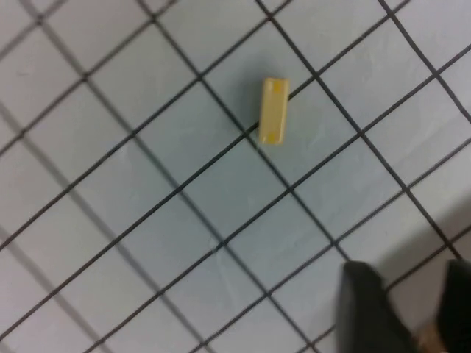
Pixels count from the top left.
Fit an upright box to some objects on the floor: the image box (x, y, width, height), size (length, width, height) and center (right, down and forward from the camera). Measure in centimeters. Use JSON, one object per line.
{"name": "yellow rectangular block", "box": [259, 78, 30, 66], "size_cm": [3.5, 1.4, 2.1], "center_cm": [2.1, -3.6, 25.1]}

